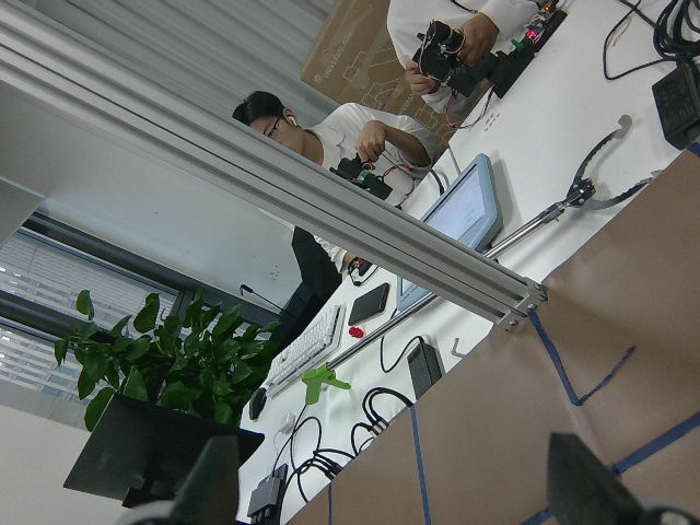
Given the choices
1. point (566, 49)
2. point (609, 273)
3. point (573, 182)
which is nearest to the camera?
point (609, 273)

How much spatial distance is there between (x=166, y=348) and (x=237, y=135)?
279.6cm

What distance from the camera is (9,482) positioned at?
2.173 meters

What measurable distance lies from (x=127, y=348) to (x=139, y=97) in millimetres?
2735

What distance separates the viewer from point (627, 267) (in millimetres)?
518

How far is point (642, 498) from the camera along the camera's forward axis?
0.408 m

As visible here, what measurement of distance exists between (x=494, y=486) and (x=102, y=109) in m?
0.539

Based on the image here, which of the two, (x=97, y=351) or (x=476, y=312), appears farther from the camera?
(x=97, y=351)

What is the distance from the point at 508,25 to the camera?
1186mm

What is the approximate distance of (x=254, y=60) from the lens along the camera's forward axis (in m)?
3.230

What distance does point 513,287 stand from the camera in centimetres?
58.5

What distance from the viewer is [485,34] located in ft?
3.814

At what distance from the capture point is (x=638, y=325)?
0.480 meters

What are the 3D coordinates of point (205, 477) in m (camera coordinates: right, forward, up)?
(-0.035, 0.121, -0.051)

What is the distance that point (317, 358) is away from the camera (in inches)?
52.78

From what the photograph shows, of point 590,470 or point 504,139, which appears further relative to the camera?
point 504,139

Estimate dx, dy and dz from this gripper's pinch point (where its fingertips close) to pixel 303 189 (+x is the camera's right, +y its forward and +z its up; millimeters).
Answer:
(-60, 341, 129)

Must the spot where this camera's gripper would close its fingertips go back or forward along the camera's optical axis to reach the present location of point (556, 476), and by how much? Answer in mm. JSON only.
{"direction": "back", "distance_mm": 20}

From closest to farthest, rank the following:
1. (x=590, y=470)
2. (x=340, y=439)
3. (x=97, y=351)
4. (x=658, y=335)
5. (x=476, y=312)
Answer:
(x=590, y=470), (x=658, y=335), (x=476, y=312), (x=340, y=439), (x=97, y=351)

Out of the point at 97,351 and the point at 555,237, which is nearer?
the point at 555,237

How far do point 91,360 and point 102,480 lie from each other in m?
1.883

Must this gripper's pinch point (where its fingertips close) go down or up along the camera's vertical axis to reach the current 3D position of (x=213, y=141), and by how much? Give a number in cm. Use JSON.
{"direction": "up", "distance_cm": 17.0}

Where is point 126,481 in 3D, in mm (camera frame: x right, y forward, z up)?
(-520, 1168, -505)

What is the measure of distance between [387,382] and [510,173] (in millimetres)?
458

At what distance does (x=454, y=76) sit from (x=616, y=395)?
81.8 cm

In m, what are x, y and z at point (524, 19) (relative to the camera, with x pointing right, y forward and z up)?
(0.401, 1.184, 0.568)

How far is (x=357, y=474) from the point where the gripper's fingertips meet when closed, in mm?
708
